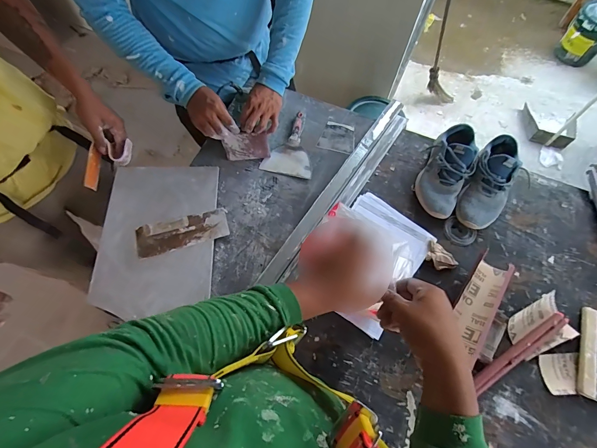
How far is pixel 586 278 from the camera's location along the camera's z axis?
0.77m

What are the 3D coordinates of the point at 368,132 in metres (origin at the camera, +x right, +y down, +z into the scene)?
(0.202, -0.262, 0.924)

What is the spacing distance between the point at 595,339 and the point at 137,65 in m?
1.18

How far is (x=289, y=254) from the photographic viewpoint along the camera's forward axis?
0.77 m

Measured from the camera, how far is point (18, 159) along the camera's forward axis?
0.67 m

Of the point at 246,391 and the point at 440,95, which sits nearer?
the point at 246,391

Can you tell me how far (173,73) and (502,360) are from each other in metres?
0.94

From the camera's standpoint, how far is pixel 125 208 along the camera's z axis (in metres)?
0.78

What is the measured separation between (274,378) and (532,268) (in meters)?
0.72

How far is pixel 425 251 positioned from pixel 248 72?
704 millimetres

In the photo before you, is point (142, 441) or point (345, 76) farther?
point (345, 76)

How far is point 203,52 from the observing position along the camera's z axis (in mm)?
806

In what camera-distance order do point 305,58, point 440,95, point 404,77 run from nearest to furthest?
point 305,58
point 440,95
point 404,77

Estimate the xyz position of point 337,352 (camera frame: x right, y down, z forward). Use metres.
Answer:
(0.083, 0.277, 0.692)

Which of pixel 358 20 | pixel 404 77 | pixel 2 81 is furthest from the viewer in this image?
pixel 404 77

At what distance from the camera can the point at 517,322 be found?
71.0 centimetres

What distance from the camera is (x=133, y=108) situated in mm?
1938

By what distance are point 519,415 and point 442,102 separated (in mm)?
2018

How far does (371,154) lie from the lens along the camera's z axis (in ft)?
2.91

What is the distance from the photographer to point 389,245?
1.804 feet

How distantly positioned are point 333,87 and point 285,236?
1133mm

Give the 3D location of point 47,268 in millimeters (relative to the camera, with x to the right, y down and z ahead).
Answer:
(-690, 123, 883)

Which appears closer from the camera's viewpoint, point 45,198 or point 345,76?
point 45,198
